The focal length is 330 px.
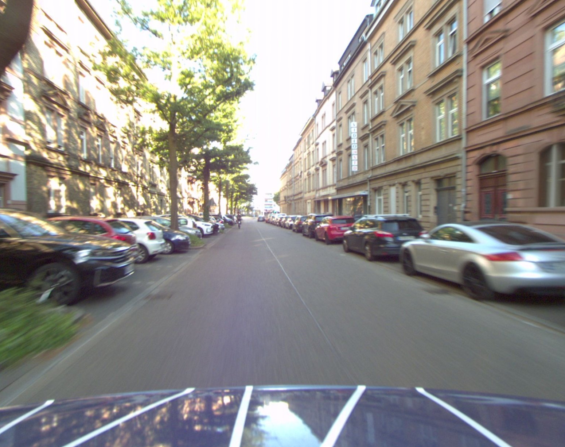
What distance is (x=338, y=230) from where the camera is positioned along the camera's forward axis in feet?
55.2

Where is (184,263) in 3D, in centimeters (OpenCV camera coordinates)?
(-345, 139, 1134)

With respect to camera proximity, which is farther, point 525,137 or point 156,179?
point 156,179

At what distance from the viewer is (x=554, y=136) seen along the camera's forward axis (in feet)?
36.0

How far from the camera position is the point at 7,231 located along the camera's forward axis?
204 inches

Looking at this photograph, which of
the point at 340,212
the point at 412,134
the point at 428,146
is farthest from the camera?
the point at 340,212

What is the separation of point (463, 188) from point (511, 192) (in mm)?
2548

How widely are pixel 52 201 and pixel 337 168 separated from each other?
2667 centimetres

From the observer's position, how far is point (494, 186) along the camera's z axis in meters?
13.9

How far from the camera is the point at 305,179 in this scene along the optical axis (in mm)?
56151

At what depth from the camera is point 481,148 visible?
1406cm

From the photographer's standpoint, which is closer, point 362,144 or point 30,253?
point 30,253

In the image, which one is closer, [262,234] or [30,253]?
[30,253]

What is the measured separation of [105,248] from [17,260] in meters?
1.52

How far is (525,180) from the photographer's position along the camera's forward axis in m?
12.2

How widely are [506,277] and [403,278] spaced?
3.28 m

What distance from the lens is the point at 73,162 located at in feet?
60.6

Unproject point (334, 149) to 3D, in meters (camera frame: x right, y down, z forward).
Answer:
(5.54, -8.20, 37.46)

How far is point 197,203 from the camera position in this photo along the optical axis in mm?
64118

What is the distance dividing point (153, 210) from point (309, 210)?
2618cm

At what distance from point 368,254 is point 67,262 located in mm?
8818

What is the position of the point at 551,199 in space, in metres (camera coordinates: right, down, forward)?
(8.52, -0.77, 11.56)

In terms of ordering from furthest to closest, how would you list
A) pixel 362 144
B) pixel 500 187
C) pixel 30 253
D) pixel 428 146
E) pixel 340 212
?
pixel 340 212
pixel 362 144
pixel 428 146
pixel 500 187
pixel 30 253
